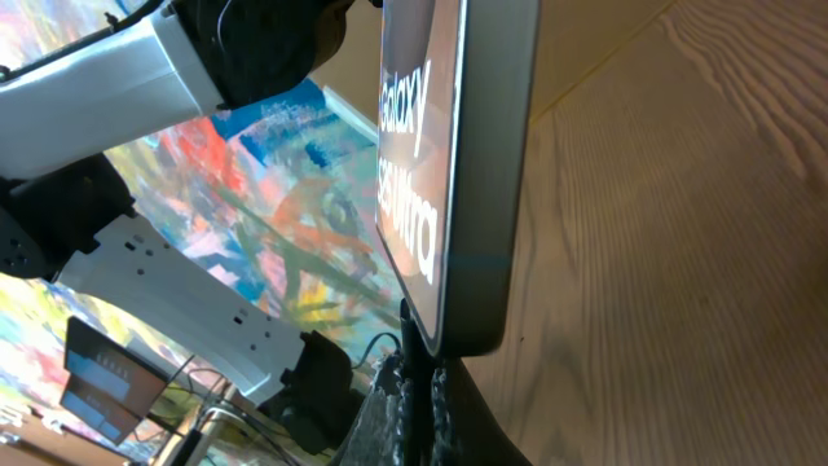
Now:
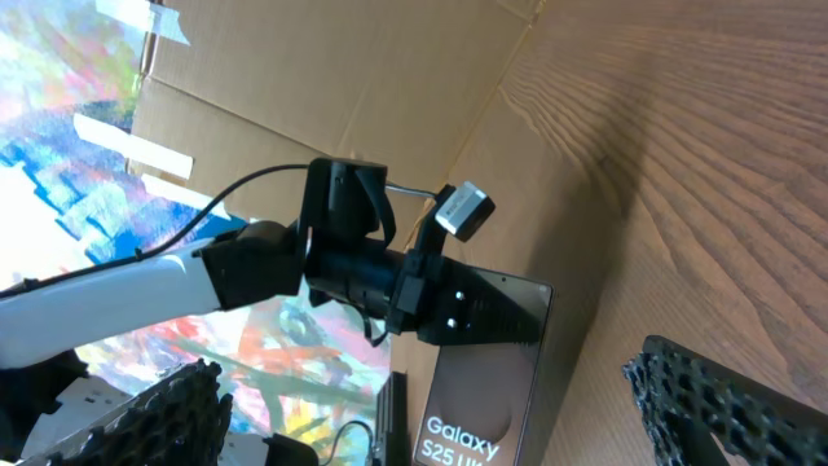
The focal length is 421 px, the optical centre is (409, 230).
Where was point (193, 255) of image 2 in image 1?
moved
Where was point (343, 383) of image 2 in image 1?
[365, 280]
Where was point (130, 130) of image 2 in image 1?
out of view
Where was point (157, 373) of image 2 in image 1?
[193, 214]
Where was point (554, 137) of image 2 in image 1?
[749, 102]
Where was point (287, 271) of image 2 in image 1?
moved
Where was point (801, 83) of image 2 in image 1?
out of view
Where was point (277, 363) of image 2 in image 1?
[308, 240]
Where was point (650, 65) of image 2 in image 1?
out of view
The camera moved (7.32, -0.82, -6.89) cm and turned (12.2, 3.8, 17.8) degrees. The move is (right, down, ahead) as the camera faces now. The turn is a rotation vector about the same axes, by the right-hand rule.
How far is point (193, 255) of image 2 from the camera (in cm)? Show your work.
Same point in image 1: it moved, so can't triangulate
Depth by eye ~ 33.4 cm
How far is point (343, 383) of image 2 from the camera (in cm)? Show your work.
Same point in image 1: (365, 280)
Lens distortion: small
Without the rotation = (365, 280) rotated by (-12.2, -3.8, -17.8) degrees = (367, 391)
Parallax in x = 367 - 343 = 24 px
Pixels from centre = 367 - 409 = -42 px
Depth = (focal length * move right - pixels from centre * move ahead) / parallax = (421 * 7.32 - (-42) * (-6.89)) / 24 = (3081.72 - 289.38) / 24 = 2792.34 / 24 = 116.3 cm
